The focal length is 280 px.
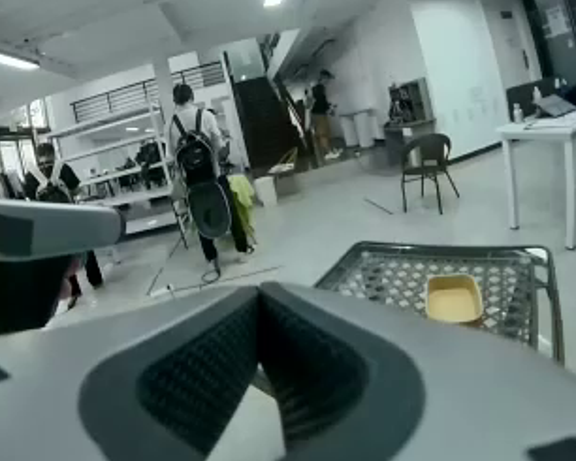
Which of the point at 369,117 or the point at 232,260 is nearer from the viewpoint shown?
the point at 232,260

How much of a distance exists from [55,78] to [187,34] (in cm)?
218.6

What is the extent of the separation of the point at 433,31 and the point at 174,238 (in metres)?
4.571

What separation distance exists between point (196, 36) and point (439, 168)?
12.244 feet

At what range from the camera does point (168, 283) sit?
246.1cm

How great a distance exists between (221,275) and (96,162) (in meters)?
3.407

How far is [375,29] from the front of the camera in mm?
3869

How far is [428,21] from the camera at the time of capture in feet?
10.001

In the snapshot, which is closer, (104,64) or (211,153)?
(211,153)

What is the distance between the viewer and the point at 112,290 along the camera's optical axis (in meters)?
2.453

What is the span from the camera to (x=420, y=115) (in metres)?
3.725

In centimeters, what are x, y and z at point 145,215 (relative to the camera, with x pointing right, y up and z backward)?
(-221.0, 15.1, -416.5)

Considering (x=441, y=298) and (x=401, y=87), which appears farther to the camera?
(x=401, y=87)

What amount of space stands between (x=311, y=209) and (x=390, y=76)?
8.832 ft

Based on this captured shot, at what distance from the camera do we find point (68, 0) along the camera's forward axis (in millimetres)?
1609

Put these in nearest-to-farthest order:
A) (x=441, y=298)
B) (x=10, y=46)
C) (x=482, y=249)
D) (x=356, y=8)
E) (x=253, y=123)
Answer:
(x=441, y=298)
(x=482, y=249)
(x=10, y=46)
(x=356, y=8)
(x=253, y=123)

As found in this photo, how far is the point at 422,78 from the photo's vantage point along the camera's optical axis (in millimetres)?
3430

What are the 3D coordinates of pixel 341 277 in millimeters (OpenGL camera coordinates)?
(165, -147, -906)

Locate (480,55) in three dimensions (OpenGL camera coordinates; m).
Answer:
(2.994, 2.373, -3.288)

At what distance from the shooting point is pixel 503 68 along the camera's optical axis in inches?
133.62

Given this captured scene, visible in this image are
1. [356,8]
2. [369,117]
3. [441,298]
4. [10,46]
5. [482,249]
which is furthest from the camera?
[369,117]

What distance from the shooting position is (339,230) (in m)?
2.826

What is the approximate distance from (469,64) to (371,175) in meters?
2.243
